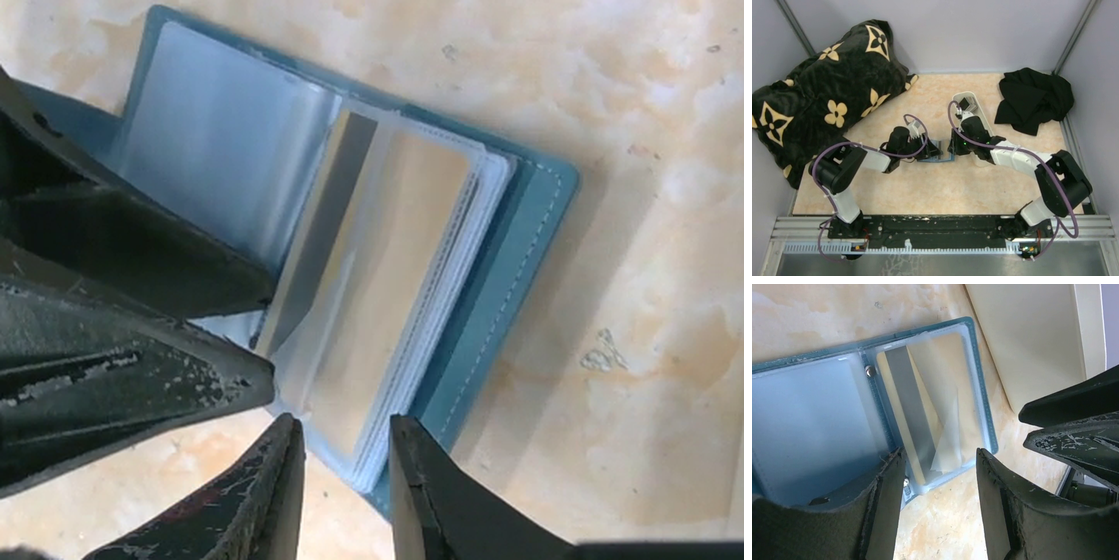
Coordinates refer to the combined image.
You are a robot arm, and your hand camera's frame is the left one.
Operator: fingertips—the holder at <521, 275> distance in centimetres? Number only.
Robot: 6.5
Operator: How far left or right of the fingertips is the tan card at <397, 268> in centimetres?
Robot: right by 1.3
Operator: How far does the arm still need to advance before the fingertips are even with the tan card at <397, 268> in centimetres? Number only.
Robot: 5.5
